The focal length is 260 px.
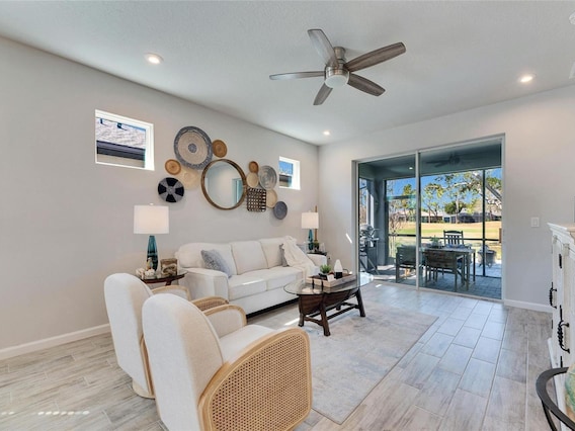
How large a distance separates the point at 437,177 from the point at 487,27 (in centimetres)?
256

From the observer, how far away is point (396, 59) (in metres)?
2.64

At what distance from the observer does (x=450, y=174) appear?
4.25 meters

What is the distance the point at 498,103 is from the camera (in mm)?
3607

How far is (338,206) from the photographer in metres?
5.51

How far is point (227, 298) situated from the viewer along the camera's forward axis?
9.96ft

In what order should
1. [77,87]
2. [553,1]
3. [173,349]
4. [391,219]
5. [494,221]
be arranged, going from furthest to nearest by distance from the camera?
1. [391,219]
2. [494,221]
3. [77,87]
4. [553,1]
5. [173,349]

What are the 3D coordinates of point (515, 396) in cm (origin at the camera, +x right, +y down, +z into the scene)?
(158, 124, 173)

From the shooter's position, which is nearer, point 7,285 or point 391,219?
point 7,285

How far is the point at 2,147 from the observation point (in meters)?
2.55

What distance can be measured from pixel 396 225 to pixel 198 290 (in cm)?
363

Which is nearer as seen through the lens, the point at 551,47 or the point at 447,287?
the point at 551,47

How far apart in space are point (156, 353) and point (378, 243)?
183 inches

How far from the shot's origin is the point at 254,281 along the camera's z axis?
331cm

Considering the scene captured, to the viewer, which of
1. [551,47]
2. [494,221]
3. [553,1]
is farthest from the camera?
[494,221]

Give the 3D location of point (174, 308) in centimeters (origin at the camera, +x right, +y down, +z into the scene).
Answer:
(-48, 40, 116)

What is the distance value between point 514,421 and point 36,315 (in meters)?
3.98

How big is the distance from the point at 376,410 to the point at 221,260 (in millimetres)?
2355

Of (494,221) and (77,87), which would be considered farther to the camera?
(494,221)

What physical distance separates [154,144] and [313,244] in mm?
3070

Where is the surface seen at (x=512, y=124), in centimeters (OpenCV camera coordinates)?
(315, -127, 351)

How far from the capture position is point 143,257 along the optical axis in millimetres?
3352

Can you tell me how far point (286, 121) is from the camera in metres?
4.46
